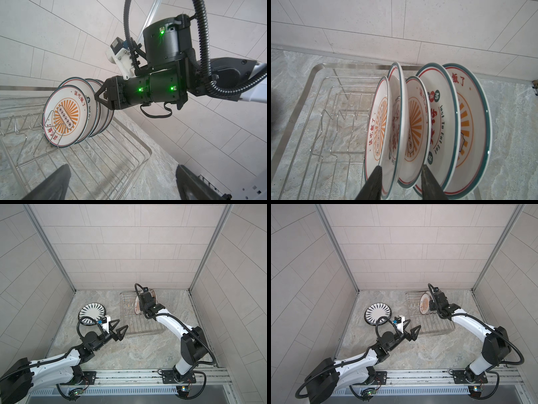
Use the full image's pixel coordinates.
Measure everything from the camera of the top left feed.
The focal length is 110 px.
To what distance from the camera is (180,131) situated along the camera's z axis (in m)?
0.685

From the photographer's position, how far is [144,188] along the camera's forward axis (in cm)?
37.3

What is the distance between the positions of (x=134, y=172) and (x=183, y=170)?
0.372 meters

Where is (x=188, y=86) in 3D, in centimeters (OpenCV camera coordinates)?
(8.7, -1.8, 19.1)

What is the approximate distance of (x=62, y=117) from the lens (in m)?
0.333

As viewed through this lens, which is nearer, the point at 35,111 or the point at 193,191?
the point at 193,191

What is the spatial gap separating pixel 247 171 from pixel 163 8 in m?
0.923

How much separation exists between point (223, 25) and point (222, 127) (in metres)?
0.463

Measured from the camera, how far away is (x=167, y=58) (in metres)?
0.188

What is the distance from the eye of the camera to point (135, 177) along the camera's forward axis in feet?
1.270

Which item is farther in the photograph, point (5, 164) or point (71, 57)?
point (71, 57)

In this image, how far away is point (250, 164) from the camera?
542mm

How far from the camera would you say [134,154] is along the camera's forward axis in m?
0.487

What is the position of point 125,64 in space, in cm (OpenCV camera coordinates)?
(-1.9, -7.4, 25.7)

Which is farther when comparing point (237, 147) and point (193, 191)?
point (237, 147)

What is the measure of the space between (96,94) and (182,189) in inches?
10.32

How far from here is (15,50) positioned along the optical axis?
0.379 meters

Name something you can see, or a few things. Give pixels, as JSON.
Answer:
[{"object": "silver wire dish rack", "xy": [106, 156]}]
